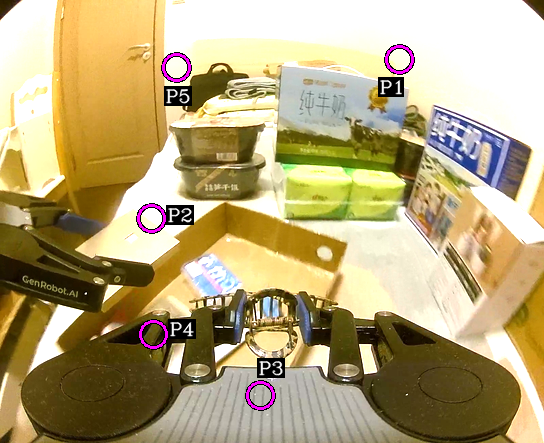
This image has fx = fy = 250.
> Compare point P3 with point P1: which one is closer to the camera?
point P3
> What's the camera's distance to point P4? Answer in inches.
3
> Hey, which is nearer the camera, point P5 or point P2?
point P2
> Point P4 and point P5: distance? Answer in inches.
68
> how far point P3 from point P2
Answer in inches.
20
